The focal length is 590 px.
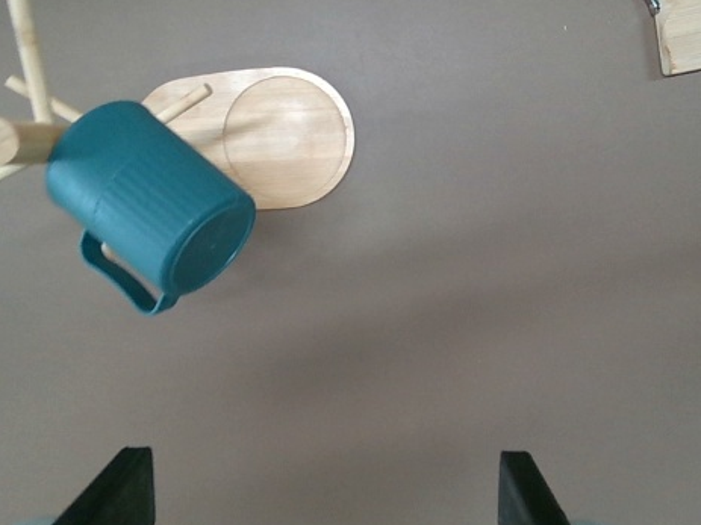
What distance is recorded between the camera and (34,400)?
623mm

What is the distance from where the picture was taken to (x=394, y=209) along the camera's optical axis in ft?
1.923

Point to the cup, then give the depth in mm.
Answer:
[150,206], 320 mm

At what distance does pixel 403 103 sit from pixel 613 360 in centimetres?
35.1

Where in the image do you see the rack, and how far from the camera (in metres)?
(280, 138), 0.565 metres

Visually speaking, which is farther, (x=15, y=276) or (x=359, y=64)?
(x=15, y=276)

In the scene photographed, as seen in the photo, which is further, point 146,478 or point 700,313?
point 700,313

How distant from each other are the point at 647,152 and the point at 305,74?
350mm

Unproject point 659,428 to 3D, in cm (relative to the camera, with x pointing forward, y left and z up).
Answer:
(63.8, -33.9, -18.2)

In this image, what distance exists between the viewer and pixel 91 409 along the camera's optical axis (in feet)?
2.054

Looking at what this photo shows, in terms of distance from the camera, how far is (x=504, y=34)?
55.3 centimetres

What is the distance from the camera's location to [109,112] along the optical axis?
337 mm

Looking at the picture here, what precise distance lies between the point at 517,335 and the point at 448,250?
0.117 meters

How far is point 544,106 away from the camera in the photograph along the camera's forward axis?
22.32 inches

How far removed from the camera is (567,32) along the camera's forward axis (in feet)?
1.813

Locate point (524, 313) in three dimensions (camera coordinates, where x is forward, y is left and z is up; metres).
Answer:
(0.610, -0.182, -0.053)

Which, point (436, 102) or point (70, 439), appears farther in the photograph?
point (70, 439)

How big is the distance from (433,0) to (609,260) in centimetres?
31.6

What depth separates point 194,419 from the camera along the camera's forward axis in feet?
2.067
